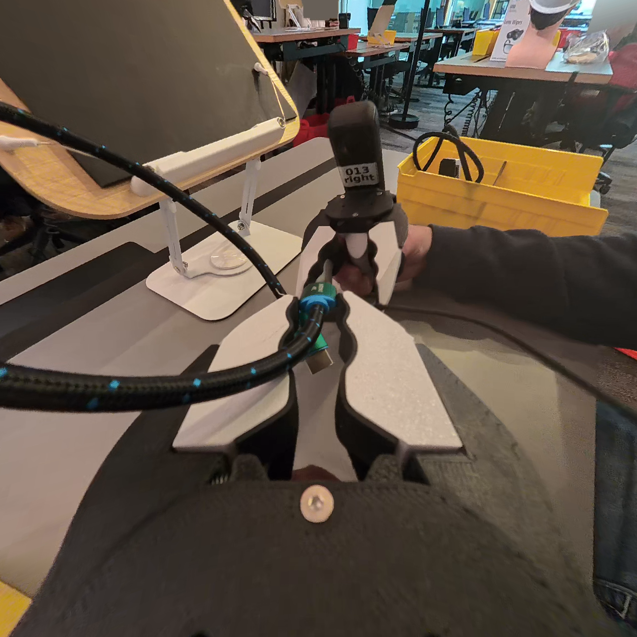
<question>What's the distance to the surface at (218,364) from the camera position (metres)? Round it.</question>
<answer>0.08 metres</answer>
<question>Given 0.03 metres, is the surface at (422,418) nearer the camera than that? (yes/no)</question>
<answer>No</answer>
